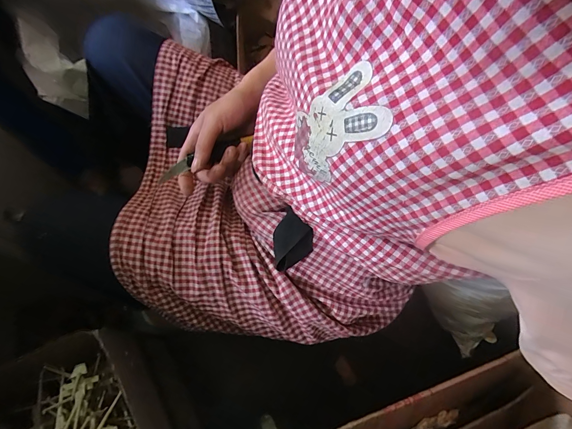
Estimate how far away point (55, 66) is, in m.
0.584
